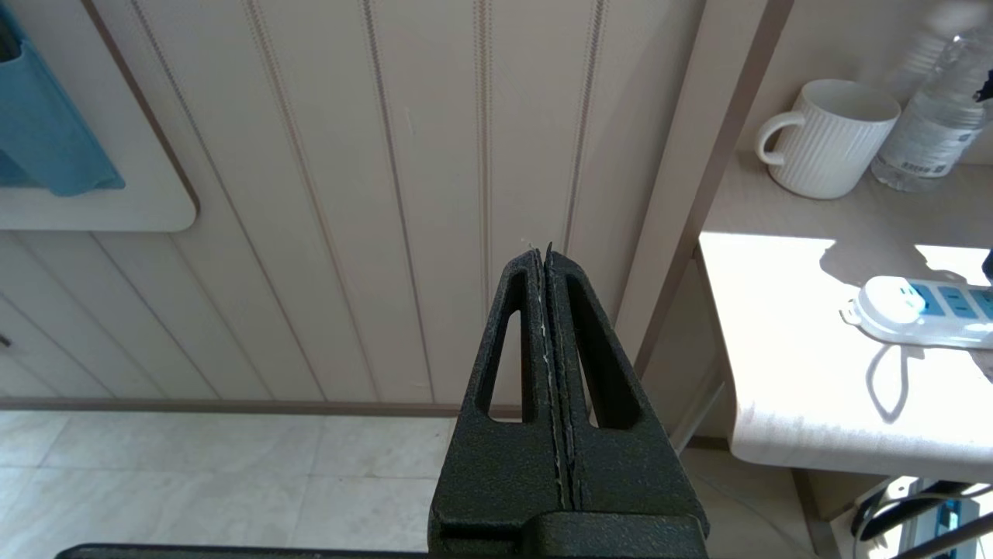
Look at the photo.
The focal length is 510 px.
- Is the width of the white ribbed mug near (839, 121) above 8 inches?
- No
